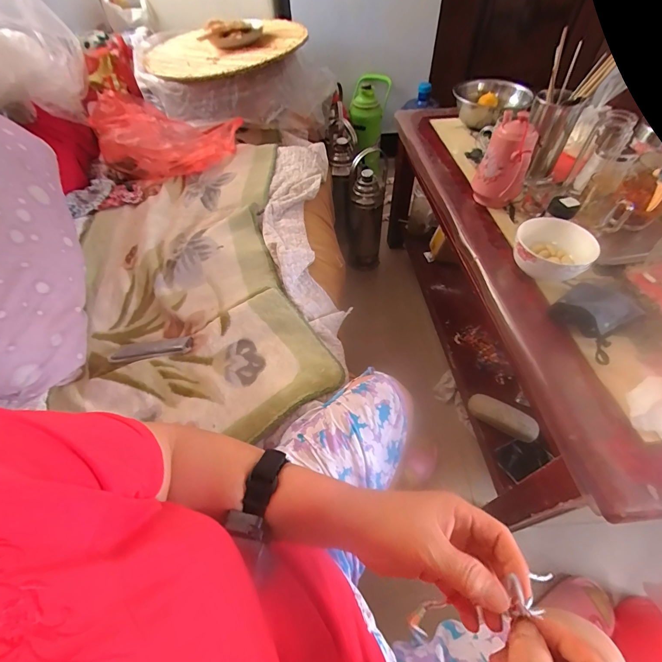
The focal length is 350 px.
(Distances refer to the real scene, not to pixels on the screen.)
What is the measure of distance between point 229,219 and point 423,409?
2.392 feet

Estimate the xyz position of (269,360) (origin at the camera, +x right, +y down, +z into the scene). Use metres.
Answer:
(-0.110, 0.052, 0.619)

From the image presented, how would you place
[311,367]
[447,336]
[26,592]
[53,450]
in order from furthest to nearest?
[447,336], [311,367], [53,450], [26,592]

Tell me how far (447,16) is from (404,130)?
0.849m

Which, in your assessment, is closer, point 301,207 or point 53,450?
point 53,450

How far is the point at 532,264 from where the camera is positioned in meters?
0.599

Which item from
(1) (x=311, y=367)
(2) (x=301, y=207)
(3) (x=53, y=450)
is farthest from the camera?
(2) (x=301, y=207)

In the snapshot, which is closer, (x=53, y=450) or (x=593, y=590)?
(x=53, y=450)

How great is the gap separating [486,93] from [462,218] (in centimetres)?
54.6

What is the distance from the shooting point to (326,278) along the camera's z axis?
79.6cm

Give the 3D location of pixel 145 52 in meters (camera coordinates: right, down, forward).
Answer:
(-0.617, -0.924, 1.154)

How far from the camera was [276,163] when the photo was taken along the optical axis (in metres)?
0.957

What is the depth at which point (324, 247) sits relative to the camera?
2.649ft

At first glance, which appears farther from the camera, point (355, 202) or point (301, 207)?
point (355, 202)

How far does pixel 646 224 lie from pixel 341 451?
0.778 meters

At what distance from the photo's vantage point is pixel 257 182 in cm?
90.6

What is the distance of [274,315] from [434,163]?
2.058 ft

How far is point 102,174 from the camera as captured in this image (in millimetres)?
1028

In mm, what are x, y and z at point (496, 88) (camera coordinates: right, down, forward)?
(486, -712, 1016)

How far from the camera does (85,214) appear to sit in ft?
2.891

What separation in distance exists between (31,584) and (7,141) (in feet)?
3.047

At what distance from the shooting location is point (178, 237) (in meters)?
0.807

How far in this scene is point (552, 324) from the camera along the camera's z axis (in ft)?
1.874
